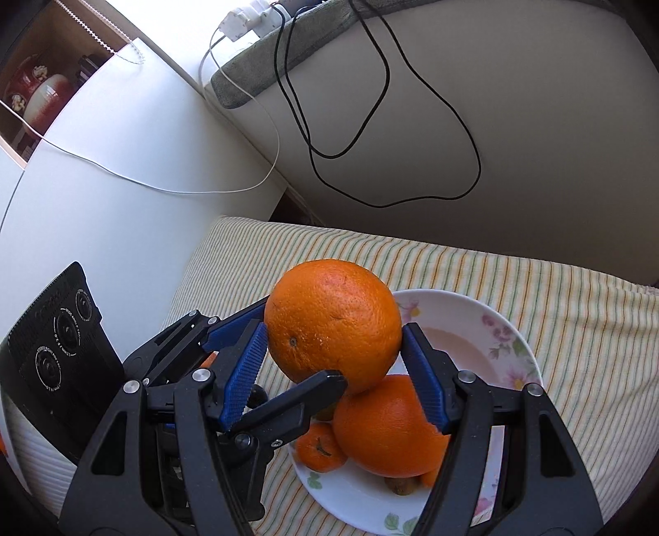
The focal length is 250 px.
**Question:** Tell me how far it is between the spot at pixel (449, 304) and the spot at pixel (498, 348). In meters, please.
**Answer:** 0.043 meters

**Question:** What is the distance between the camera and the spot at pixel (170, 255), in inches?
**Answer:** 15.4 inches

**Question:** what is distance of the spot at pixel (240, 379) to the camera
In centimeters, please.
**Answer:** 7.6 centimeters

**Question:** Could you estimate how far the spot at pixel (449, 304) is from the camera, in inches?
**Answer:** 5.7 inches

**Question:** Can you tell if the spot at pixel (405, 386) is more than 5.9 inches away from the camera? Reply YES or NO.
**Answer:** NO

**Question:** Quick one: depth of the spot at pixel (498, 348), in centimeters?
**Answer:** 12.2 centimeters

